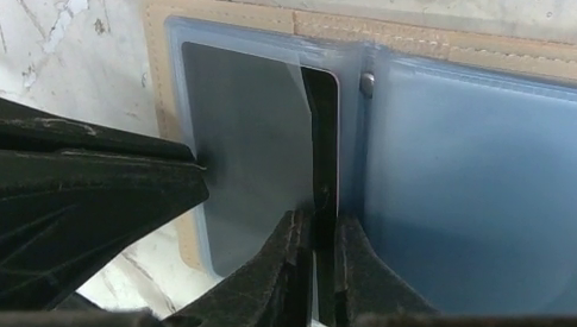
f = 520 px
how far away is the spot at pixel [95, 96] from the camera in this shot
Round it. Spell it out.
twenty-one centimetres
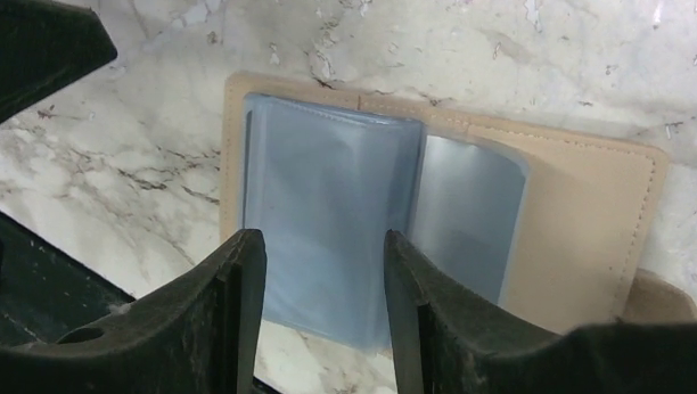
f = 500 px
how far away is the spot at pixel [324, 11] from the camera in this shot
Round it. Spell it out.
eighteen centimetres
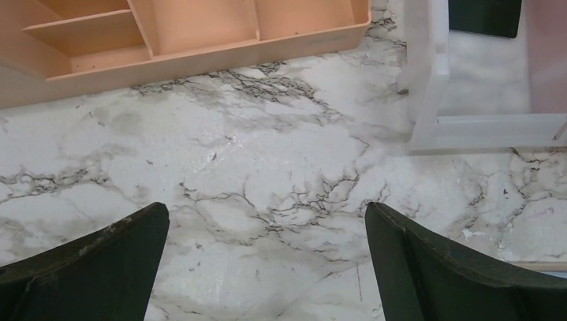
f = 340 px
how far away is the spot at pixel [327, 37] from the camera in this shot
Round it. Spell it out.
twenty-six centimetres
